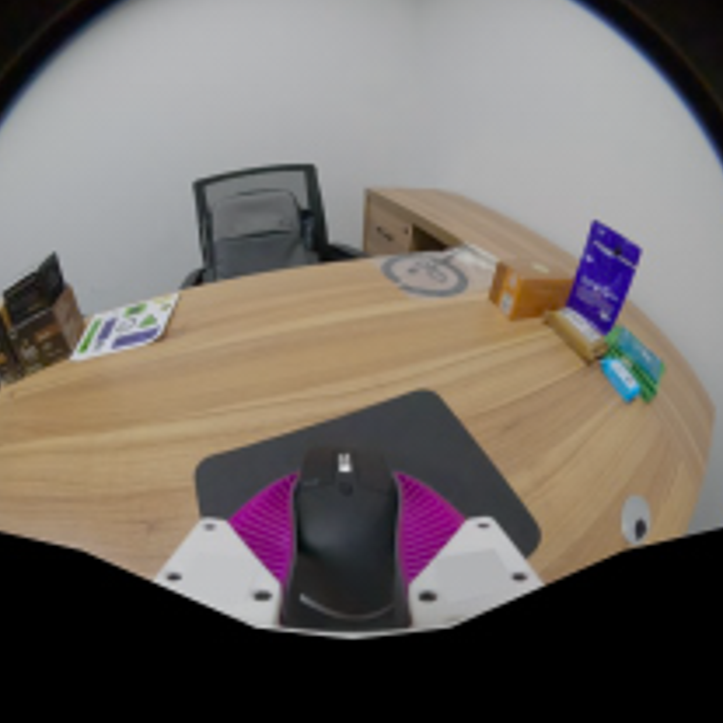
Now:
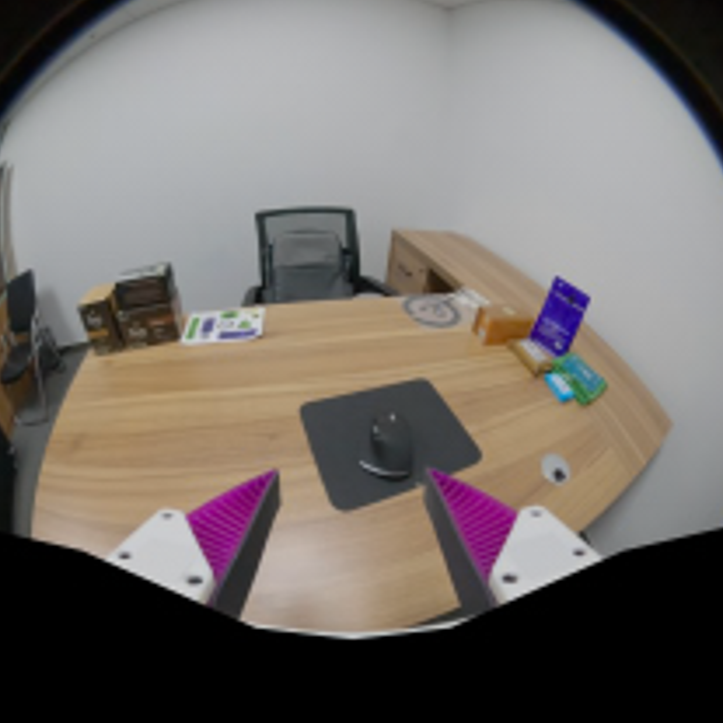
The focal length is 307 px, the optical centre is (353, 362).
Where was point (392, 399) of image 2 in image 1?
[366, 439]
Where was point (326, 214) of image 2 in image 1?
[279, 173]
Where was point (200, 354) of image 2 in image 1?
[86, 375]
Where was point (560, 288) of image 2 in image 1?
[601, 236]
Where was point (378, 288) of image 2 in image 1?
[352, 255]
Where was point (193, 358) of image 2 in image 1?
[78, 381]
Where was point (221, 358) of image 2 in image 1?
[108, 378]
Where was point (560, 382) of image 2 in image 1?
[622, 371]
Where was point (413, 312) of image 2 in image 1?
[399, 278]
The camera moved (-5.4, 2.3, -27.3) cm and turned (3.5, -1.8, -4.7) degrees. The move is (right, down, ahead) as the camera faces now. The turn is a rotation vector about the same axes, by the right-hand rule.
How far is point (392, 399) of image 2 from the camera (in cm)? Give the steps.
Same point in image 1: (366, 439)
Lens distortion: small
Corrected for the turn = (366, 439) rotated by (-3.5, 1.8, 4.7) degrees = (369, 461)
Shift in y = 461 - 399 = 62 px
Pixels from centre = 461 - 362 = 99 px
Depth = (focal length × move down - pixels from centre × move ahead) / shift = (307 × 2.3 - 99 × (-27.3)) / 62 = (706.1 - (-2702.7)) / 62 = 3408.8 / 62 = 55.0 cm
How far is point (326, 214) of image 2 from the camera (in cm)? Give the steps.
Same point in image 1: (279, 173)
Lens distortion: too large to triangulate
Depth by eye ≈ 118.5 cm
